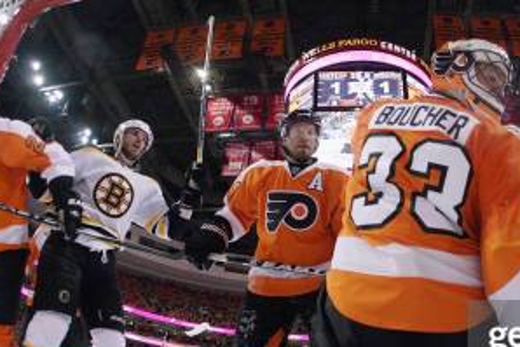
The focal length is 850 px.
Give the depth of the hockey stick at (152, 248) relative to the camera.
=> ~3.589m
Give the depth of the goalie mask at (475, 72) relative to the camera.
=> ~2.146m
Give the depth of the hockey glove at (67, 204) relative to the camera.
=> ~3.416m
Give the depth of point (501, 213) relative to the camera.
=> ~1.816m
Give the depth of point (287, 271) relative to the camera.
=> ~3.280m
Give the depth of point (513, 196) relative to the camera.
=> ~1.825m
